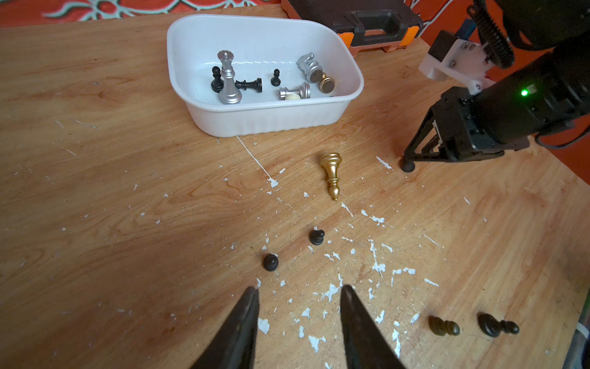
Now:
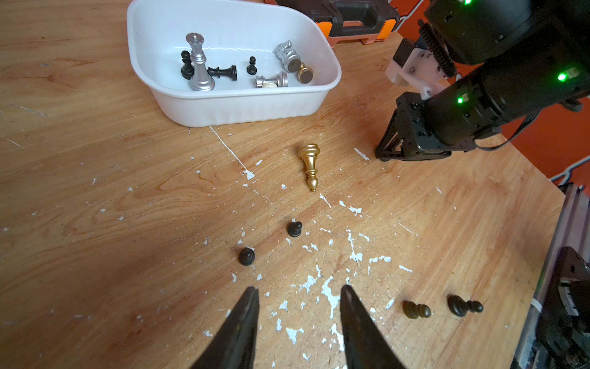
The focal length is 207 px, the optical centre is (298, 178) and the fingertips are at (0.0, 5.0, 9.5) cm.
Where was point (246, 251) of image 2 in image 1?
[270, 257]
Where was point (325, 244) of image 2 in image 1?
[347, 254]
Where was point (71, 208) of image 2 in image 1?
[116, 212]
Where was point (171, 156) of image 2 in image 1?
[202, 164]
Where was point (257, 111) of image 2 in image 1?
[280, 122]
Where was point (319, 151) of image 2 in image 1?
[341, 160]
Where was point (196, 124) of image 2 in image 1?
[224, 134]
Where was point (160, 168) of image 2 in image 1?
[192, 176]
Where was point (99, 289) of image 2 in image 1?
[139, 286]
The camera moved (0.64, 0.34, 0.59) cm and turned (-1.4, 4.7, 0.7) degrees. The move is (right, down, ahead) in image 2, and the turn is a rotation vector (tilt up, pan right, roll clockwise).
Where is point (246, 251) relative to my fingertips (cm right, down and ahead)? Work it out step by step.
Same point in image 1: (270, 257)
Lens distortion: small
Without the rotation = (270, 257) rotated by (1.4, -4.7, -0.7) degrees = (254, 253)
Parallax in x = 254 − 246 = 8 px, too small to triangulate
Depth by eye ≈ 20.5 cm
Right of the camera ≈ -5.2 cm
Down from the camera ≈ 6.8 cm
From the fingertips = (right, down, depth) − fingertips = (-5.2, 6.8, 20.5) − (0.0, 5.0, 9.5) = (-5.2, 1.8, 11.0) cm
Between the fingers? no
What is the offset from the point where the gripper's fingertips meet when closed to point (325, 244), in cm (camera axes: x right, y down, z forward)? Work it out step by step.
Same point in image 1: (347, 254)
Lens distortion: small
Without the rotation = (347, 254) rotated by (1.4, -4.7, -0.7) degrees = (330, 247)
Parallax in x = 330 − 325 = 5 px, too small to triangulate
Depth by eye ≈ 24.2 cm
Right of the camera ≈ 3.2 cm
Down from the camera ≈ 7.3 cm
From the fingertips = (right, down, depth) − fingertips = (3.2, 7.3, 24.2) − (0.0, 5.0, 9.5) = (3.2, 2.3, 14.7) cm
Between the fingers? no
